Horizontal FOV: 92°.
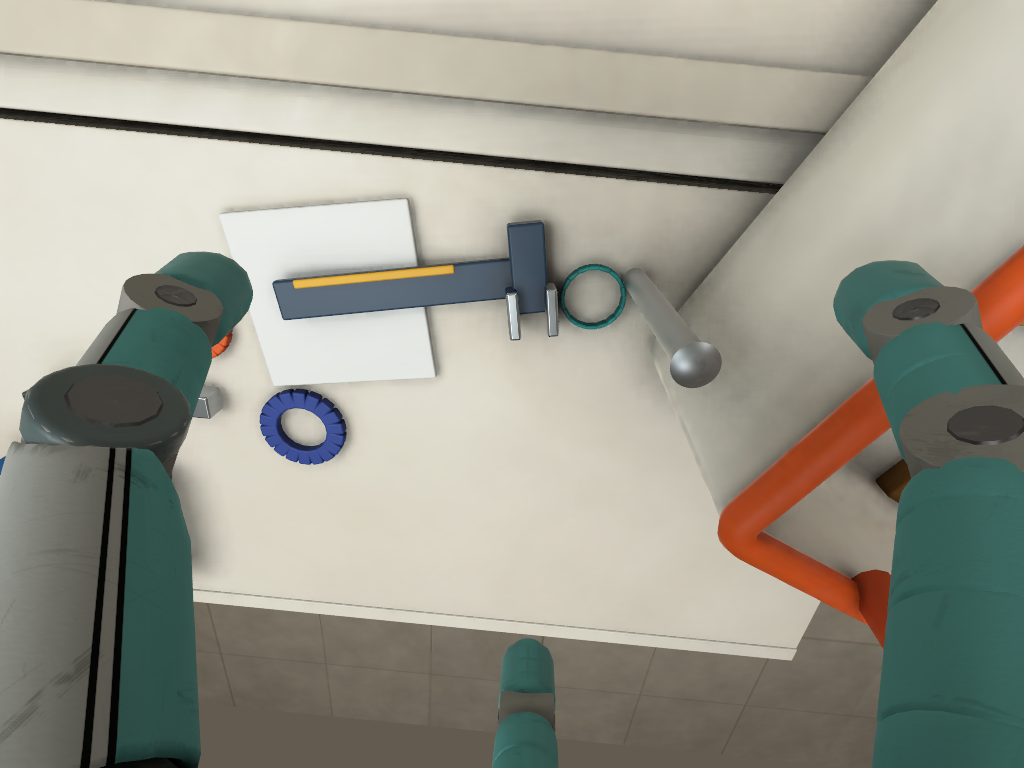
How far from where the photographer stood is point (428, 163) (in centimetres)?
32.4

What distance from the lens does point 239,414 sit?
415mm

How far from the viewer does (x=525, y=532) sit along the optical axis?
458mm

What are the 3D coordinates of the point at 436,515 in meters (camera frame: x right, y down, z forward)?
(-0.069, 0.120, 0.454)

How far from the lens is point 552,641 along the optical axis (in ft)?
5.23

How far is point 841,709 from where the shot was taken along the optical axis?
5.518 ft

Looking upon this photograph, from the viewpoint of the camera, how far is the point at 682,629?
1.660 feet

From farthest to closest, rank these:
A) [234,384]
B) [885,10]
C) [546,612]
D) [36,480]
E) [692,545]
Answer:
[546,612] > [692,545] > [234,384] > [885,10] > [36,480]

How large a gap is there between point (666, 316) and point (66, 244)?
1.374ft

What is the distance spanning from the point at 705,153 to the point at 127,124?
44.5cm

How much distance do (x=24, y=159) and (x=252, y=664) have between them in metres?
1.87

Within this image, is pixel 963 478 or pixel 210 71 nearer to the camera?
pixel 963 478

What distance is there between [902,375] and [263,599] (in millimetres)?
576

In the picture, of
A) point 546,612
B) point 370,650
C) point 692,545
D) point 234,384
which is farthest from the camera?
point 370,650

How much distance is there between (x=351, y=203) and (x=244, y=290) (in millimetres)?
216

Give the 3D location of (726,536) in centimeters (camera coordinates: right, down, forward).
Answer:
(8.9, 6.3, 20.6)

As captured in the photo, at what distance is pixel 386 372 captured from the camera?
0.38 meters

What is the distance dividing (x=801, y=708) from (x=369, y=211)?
212.1 cm

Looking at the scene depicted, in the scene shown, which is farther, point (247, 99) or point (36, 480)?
point (247, 99)

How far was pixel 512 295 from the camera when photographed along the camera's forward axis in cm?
32.6

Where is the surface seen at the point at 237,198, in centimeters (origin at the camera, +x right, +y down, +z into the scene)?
(-18.7, -12.7, 33.9)

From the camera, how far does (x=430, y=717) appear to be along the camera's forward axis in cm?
180.6
